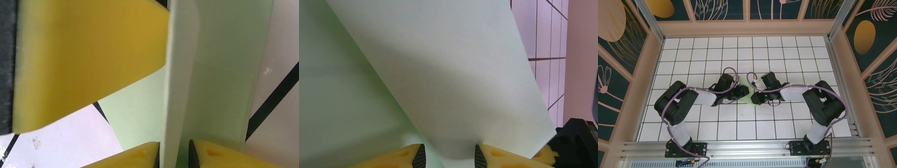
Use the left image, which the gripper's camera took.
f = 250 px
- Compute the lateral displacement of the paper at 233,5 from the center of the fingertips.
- 0.022 meters right
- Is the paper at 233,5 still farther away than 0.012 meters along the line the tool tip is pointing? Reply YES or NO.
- YES
